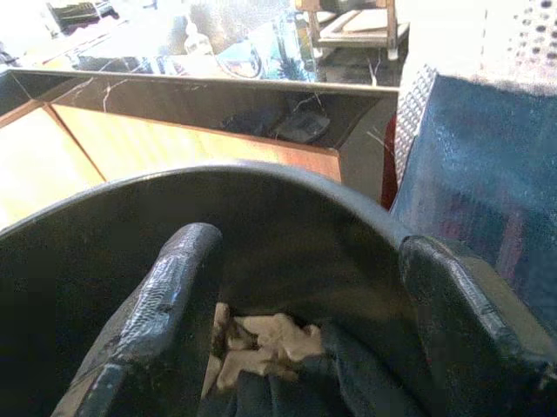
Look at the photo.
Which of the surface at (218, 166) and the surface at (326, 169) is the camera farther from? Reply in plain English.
The surface at (326, 169) is deeper.
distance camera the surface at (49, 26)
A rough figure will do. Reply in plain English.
About 111 cm.
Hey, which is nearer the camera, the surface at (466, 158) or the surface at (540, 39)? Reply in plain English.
The surface at (540, 39) is in front.
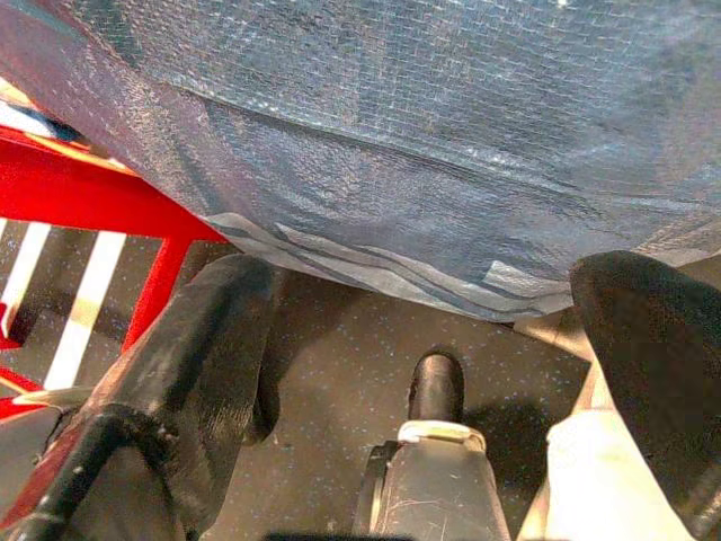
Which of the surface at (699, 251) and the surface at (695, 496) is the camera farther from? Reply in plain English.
The surface at (699, 251) is deeper.
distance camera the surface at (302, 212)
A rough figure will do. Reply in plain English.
About 26 cm.
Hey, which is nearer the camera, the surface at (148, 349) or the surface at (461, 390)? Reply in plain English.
The surface at (148, 349) is in front.
